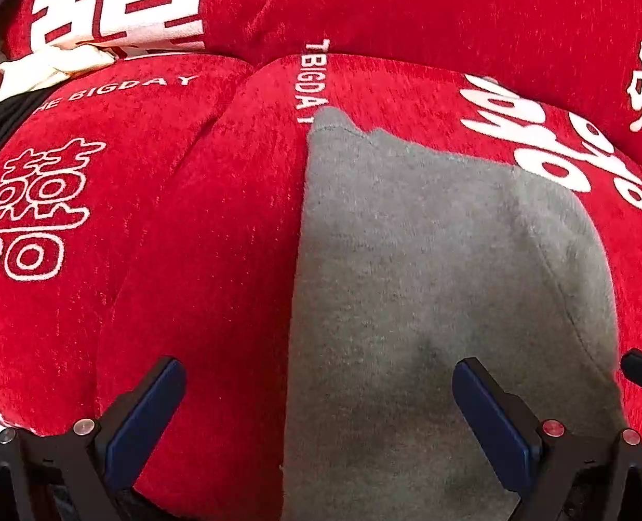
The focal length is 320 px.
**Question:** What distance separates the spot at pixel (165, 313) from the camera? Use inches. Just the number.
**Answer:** 7.5

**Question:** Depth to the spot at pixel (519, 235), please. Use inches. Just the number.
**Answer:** 6.6

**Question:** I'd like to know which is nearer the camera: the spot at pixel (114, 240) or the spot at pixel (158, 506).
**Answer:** spot at pixel (158, 506)

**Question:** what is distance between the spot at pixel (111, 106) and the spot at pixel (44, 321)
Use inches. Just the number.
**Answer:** 10.4

